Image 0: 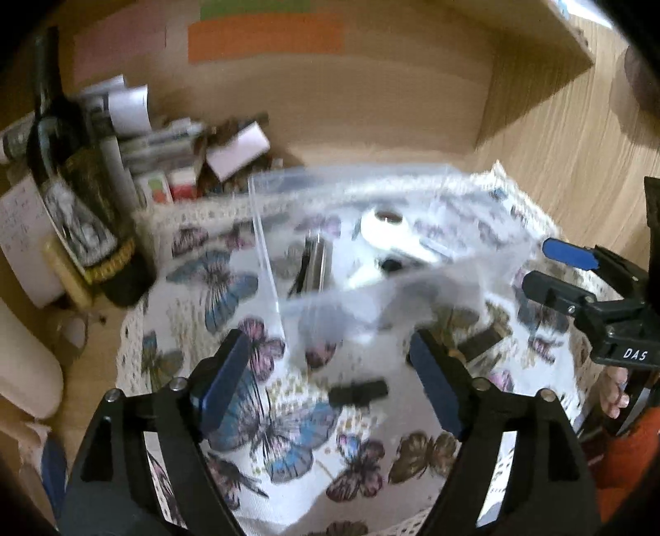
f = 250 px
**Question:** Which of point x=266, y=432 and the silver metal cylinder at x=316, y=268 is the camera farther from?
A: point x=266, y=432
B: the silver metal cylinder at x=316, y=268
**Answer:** B: the silver metal cylinder at x=316, y=268

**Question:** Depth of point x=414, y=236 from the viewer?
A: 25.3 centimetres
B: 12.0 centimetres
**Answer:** A: 25.3 centimetres

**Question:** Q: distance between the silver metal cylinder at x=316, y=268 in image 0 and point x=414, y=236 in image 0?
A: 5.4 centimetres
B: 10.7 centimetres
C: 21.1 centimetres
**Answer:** B: 10.7 centimetres

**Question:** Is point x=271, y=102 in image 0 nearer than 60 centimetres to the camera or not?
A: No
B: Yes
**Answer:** B: Yes

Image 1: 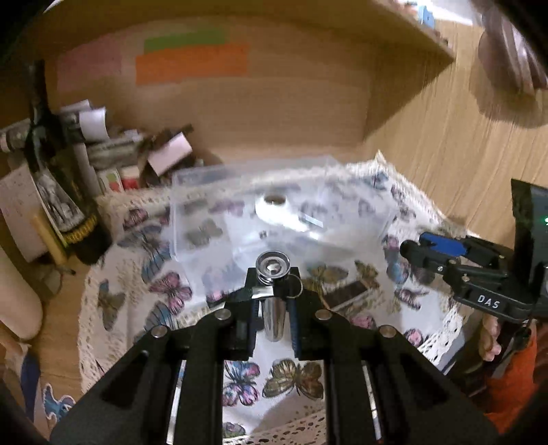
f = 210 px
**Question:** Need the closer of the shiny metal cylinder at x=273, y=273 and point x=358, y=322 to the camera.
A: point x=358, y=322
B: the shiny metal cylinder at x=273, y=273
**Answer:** B: the shiny metal cylinder at x=273, y=273

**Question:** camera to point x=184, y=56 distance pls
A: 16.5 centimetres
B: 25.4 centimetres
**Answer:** B: 25.4 centimetres

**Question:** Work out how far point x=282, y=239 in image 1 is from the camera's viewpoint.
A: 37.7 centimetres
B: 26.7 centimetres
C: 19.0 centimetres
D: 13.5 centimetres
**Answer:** C: 19.0 centimetres

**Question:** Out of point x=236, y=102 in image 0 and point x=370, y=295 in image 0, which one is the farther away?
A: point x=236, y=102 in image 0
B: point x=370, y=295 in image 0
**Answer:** A: point x=236, y=102 in image 0

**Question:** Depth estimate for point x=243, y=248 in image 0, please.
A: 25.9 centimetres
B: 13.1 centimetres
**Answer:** A: 25.9 centimetres

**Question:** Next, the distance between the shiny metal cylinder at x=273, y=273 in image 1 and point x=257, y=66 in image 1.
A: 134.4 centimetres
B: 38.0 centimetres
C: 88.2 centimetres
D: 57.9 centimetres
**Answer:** B: 38.0 centimetres

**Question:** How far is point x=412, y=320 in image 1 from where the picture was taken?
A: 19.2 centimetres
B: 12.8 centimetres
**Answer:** A: 19.2 centimetres

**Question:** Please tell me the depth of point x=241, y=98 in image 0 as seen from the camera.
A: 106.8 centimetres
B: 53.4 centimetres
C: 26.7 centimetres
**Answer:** C: 26.7 centimetres

